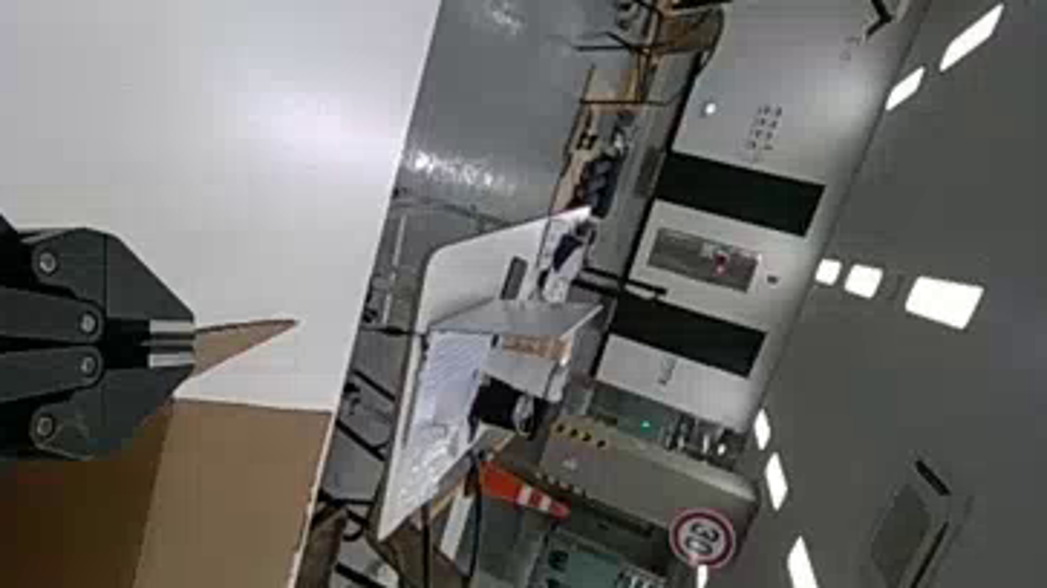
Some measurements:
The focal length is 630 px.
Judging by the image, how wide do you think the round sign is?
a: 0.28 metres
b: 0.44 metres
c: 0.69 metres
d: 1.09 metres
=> b: 0.44 metres
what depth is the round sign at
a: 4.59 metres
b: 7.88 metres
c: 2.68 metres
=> a: 4.59 metres
